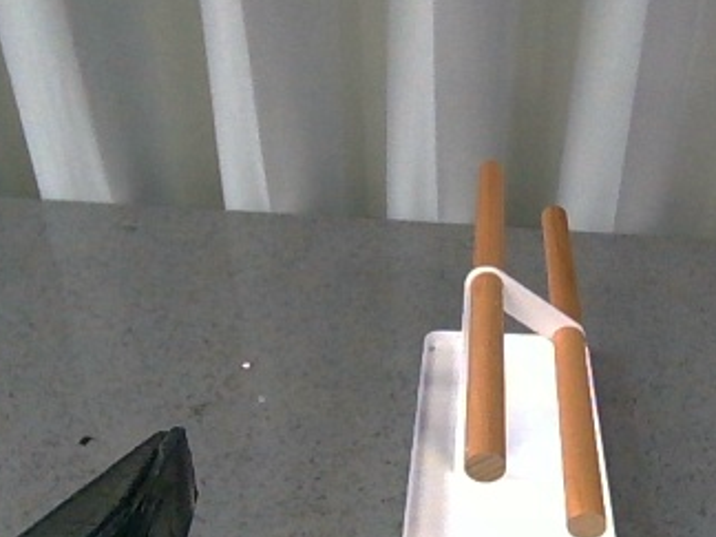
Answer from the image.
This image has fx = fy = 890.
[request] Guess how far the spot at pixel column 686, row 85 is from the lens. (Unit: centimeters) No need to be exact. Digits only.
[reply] 66
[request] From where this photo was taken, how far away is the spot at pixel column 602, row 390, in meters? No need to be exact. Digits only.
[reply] 0.55
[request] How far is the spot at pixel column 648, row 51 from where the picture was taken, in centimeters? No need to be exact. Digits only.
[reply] 64
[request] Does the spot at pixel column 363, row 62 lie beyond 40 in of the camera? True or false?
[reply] False.
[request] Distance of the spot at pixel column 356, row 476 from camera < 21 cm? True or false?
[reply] False.
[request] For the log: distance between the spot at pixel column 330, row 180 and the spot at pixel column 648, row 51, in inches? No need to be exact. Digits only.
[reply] 11
